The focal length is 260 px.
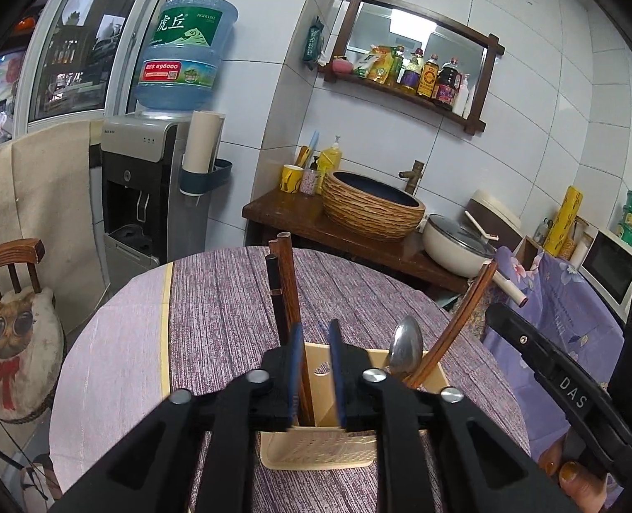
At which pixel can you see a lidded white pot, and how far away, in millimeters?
(455, 241), 698 millimeters

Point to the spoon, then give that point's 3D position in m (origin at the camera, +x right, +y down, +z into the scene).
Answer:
[405, 344], at (0.075, 0.074, 0.195)

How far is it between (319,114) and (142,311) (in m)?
1.045

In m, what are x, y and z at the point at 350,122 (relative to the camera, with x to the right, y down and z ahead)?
(0.152, -0.595, 1.010)

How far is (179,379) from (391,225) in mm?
695

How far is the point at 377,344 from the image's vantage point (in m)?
0.414

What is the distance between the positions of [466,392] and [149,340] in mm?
519

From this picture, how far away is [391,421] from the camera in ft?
0.161

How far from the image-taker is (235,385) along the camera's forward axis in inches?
2.45

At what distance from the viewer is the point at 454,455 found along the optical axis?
0.123 ft

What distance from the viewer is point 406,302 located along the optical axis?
21.87 inches

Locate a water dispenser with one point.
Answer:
[144, 191]

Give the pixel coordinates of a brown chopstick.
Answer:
(303, 381)

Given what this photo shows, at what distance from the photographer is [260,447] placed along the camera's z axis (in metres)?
0.215

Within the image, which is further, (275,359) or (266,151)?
(266,151)

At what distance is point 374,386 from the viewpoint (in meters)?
0.064

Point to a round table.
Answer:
(231,307)

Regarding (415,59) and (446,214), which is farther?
(446,214)

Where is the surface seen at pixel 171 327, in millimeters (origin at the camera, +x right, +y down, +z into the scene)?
(-209, 102, 314)

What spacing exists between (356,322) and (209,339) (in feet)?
0.843

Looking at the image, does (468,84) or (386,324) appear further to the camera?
(468,84)

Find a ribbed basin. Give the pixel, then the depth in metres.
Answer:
(372,203), 0.728 metres

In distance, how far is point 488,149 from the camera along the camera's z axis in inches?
35.67
